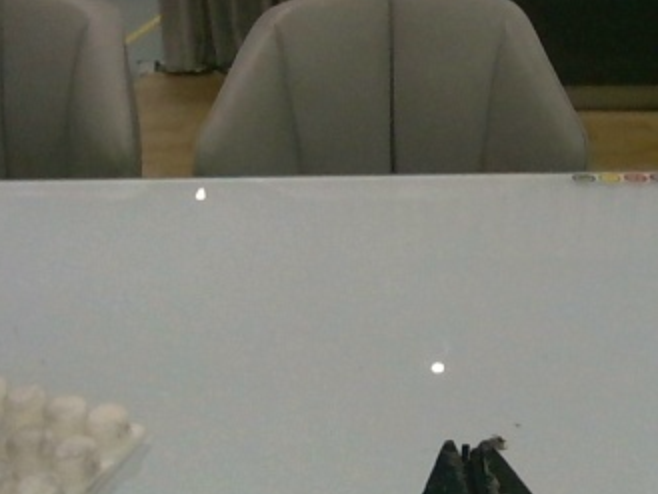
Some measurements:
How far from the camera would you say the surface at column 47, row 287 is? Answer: The depth is 70.5 centimetres.
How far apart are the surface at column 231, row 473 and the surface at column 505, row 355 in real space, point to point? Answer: 22.4 centimetres
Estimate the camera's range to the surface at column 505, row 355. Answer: I'd estimate 58.9 centimetres.
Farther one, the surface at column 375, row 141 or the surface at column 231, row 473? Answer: It's the surface at column 375, row 141.
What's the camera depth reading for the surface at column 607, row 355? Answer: Roughly 58.3 centimetres from the viewpoint.
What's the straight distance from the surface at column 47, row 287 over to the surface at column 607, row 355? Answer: Roughly 47.1 centimetres.
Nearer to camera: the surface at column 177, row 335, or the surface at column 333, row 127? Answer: The surface at column 177, row 335.
